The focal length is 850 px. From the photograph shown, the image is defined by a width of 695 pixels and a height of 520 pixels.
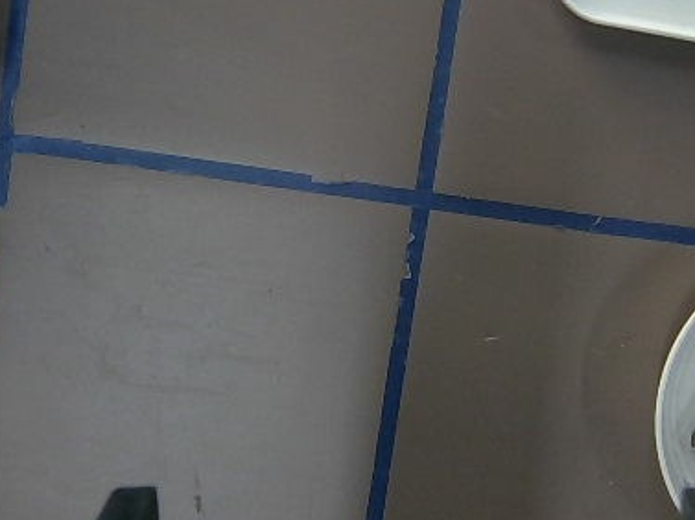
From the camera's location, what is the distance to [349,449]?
1.658 ft

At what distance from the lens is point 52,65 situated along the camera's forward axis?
480mm

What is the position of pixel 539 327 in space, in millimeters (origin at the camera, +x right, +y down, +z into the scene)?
(110, 39, 497)

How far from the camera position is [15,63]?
480 millimetres

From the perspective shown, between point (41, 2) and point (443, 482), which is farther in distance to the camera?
point (443, 482)

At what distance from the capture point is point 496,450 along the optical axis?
0.505m

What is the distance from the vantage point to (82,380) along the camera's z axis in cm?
50.1

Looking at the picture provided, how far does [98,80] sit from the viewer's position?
0.481 metres

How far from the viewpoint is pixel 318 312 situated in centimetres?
49.6

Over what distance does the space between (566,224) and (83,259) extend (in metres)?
0.278

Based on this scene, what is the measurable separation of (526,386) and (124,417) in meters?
0.234

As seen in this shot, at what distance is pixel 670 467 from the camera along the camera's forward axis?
48.1 cm

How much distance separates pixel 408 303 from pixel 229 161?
0.430ft

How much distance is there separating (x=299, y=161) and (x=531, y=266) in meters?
0.146

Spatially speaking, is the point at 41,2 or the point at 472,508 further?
the point at 472,508

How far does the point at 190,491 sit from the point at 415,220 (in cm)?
20.5

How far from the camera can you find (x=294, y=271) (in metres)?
0.493

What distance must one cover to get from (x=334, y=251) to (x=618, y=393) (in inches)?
7.23

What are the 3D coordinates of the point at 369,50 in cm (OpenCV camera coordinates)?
(1.3, -11.9, 47.8)

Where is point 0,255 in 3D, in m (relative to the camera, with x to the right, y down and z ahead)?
(-0.199, -0.003, 0.493)
